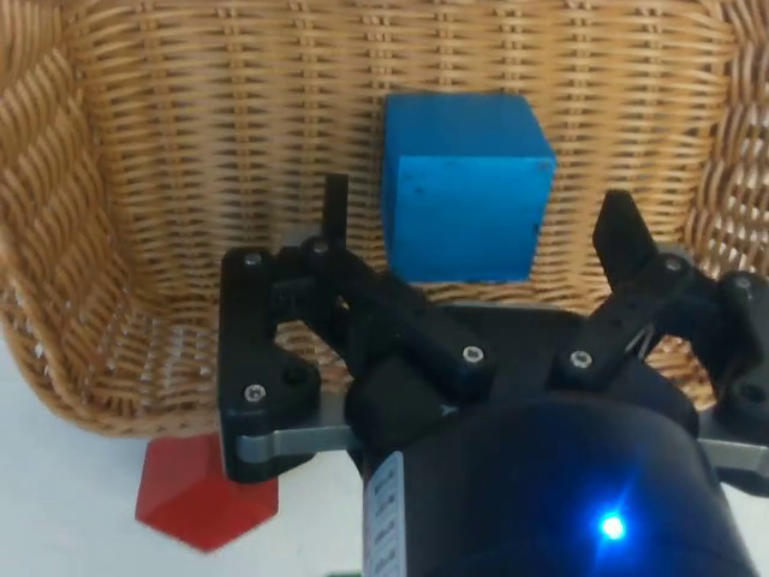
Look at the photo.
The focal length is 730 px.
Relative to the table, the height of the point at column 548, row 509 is 0.207 m.
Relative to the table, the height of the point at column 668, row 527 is 0.210 m.
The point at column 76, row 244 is 0.033 m above the table.
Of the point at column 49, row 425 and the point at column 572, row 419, the point at column 49, row 425 is lower.
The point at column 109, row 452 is 0.000 m above the table.
